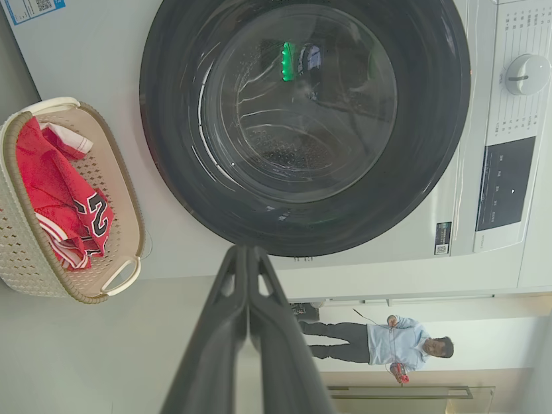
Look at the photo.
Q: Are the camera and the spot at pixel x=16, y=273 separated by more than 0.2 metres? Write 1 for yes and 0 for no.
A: 1
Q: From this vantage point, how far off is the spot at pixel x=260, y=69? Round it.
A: About 0.56 metres.
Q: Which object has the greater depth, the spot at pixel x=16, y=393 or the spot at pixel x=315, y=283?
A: The spot at pixel x=315, y=283.
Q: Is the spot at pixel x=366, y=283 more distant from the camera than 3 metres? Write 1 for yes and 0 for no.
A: 0
